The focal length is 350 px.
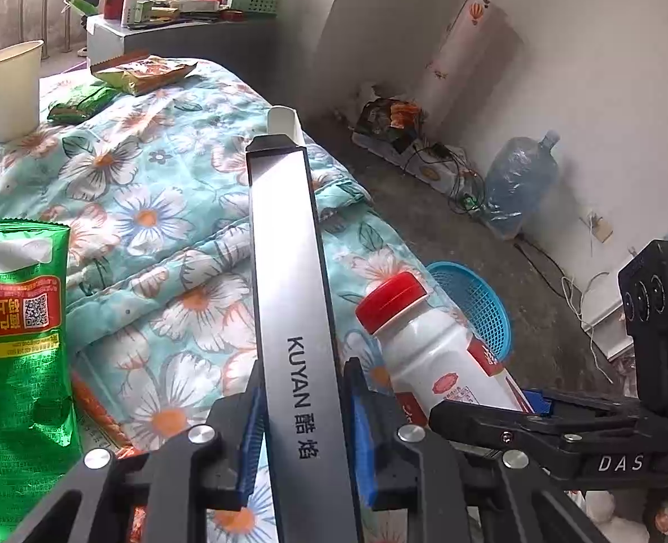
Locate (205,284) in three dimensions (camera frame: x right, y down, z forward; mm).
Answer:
(-77, 7, 200)

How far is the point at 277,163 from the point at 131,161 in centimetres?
17.0

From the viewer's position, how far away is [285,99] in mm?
1256

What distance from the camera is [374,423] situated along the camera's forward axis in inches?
3.23

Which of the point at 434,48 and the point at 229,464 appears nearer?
the point at 229,464

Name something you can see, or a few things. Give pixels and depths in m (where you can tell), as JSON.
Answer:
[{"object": "paper cup", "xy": [10, 90]}, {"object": "grey cable box", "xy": [292, 322]}, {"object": "floral quilt", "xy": [171, 220], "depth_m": 0.206}]

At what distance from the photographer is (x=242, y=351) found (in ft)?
0.603

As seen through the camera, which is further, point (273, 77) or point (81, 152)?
point (273, 77)

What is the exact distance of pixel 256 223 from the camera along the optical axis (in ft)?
0.379

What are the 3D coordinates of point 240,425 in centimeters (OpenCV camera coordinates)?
(-2.3, 3.8, 7.8)

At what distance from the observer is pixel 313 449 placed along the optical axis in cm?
8.8

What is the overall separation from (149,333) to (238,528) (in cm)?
11.3

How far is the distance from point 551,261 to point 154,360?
67.16 inches

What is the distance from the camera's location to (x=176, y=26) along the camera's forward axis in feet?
2.318

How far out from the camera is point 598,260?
127.4cm

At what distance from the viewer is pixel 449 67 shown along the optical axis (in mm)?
1159

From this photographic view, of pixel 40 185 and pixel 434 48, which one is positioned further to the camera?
pixel 434 48

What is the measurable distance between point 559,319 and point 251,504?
1427mm
